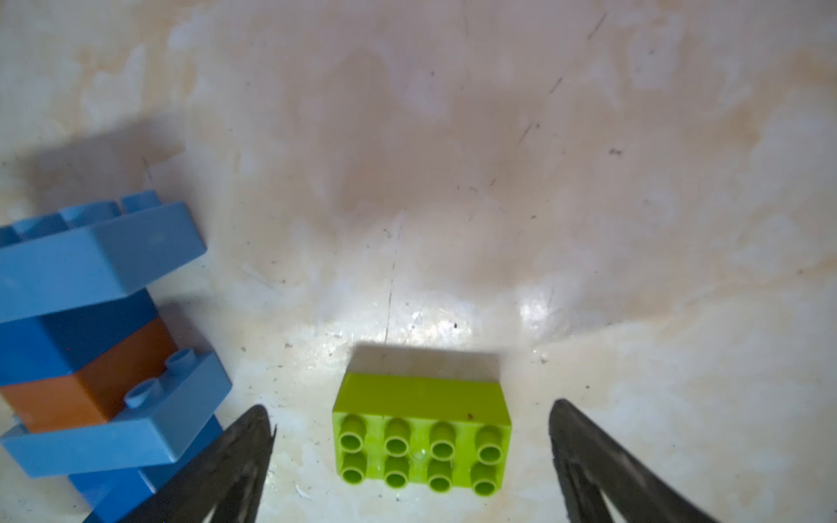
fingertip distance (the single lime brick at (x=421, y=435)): 0.017 meters.
